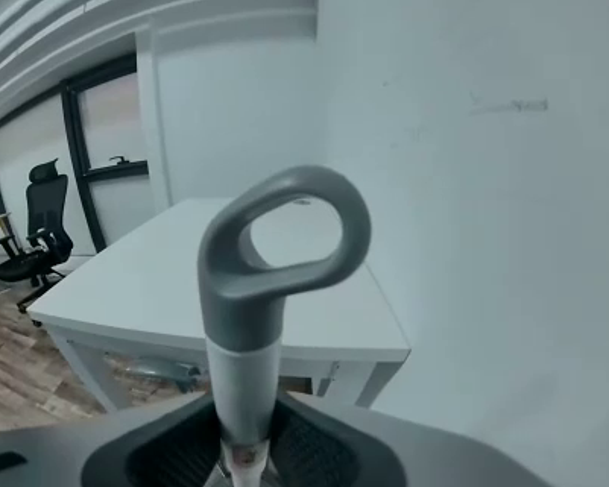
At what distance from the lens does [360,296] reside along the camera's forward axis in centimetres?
35.0

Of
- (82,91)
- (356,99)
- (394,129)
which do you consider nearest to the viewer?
(394,129)

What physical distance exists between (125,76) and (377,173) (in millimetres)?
2003

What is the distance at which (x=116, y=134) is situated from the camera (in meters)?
1.40

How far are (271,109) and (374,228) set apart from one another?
1147mm

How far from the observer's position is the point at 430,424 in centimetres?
18.5

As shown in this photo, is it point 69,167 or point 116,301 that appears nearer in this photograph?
point 116,301

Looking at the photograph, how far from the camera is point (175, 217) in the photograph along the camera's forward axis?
2.226 feet

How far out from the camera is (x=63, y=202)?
45.87 inches

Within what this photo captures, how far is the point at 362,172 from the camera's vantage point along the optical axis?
505 mm

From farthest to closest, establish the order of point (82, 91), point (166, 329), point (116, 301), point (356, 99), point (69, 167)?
point (69, 167) → point (82, 91) → point (356, 99) → point (116, 301) → point (166, 329)

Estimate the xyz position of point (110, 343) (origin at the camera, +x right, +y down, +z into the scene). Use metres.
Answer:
(-0.288, 0.148, 0.244)

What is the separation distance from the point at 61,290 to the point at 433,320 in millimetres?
577

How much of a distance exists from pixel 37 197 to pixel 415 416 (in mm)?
2496

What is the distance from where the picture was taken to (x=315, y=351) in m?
0.25

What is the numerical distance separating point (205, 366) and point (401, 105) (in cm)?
45.8

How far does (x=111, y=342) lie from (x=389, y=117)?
0.56 metres

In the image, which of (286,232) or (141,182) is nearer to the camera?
(286,232)

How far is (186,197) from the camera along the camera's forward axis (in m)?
1.41

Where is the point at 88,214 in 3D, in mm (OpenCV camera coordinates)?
(-1945, -350, 1548)

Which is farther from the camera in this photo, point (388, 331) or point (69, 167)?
point (69, 167)

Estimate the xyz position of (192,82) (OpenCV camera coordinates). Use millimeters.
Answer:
(-600, -987, 1142)

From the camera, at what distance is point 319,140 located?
1.09 meters
